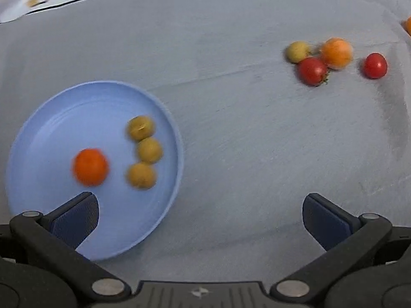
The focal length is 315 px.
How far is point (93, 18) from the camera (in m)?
0.422
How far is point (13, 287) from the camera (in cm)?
5.3
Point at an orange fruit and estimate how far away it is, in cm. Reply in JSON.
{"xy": [90, 166], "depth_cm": 28.5}
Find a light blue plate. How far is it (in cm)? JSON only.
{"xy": [51, 129], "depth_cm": 32.8}
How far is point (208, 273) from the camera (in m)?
0.259
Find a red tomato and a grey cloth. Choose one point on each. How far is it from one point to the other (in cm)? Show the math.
Red tomato: at (312, 71), depth: about 33.2 cm
Grey cloth: at (254, 142), depth: about 31.6 cm
Gap in the image plane: about 10.3 cm
Depth gap = 33.2 - 31.6 = 1.6 cm
Distance = sqrt(gap in the image plane^2 + depth gap^2) = sqrt(10.3^2 + 1.6^2) = 10.4 cm
